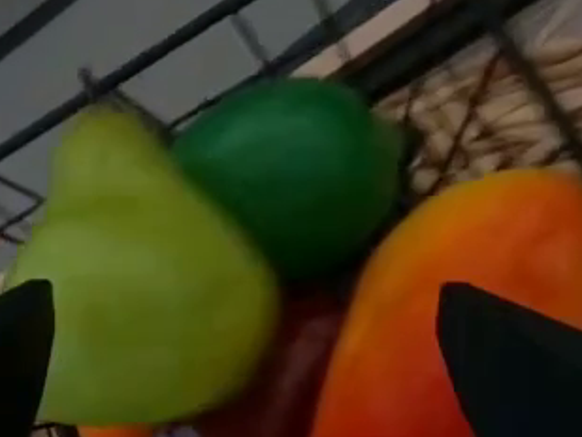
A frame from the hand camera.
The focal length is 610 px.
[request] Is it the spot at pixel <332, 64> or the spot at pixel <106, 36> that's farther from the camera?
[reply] The spot at pixel <106, 36>
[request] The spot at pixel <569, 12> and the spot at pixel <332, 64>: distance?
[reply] 10.7 cm
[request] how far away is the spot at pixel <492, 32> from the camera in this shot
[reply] 29.0 cm
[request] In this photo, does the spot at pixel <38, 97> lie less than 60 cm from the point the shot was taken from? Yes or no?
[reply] No
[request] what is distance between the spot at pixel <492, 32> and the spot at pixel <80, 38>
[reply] 133.0 cm
